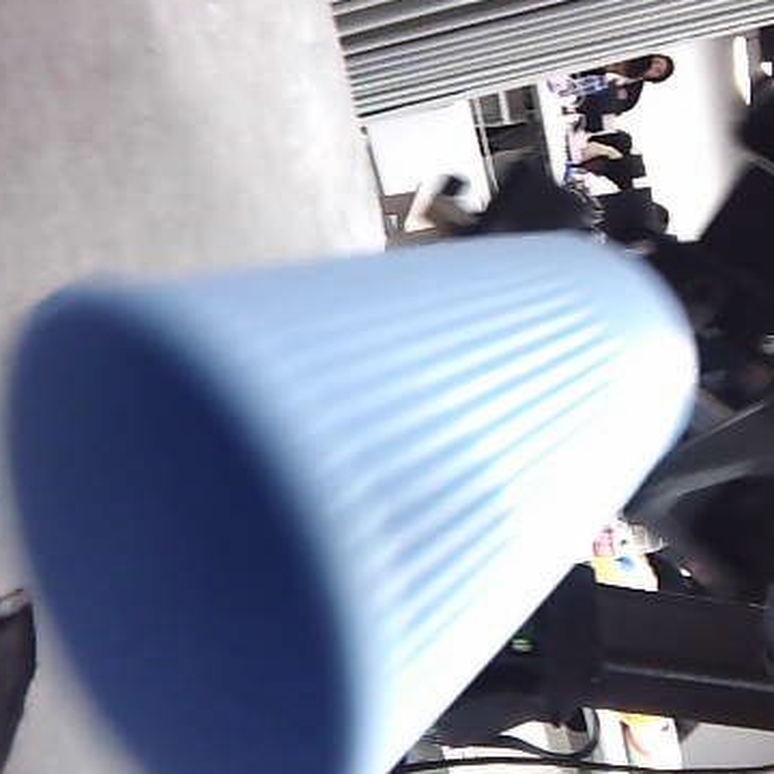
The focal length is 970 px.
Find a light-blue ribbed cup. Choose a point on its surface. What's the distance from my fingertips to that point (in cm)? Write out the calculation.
Where the fingertips would meet: pixel (408, 618), depth ≈ 12.3 cm
Light-blue ribbed cup: pixel (306, 484), depth ≈ 9.3 cm
Ahead = object depth − fingertip depth = 9.3 − 12.3 = -3.0 cm
Right of the fingertips ≈ -1.0 cm
Down from the fingertips ≈ -2.0 cm
Straight-line distance = √(ahead² + right² + down²) = √((-3.0)² + (-1.0)² + (-2.0)²) = 3.7 cm
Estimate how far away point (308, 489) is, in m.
0.093
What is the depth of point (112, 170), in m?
0.411
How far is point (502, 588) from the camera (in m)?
0.117
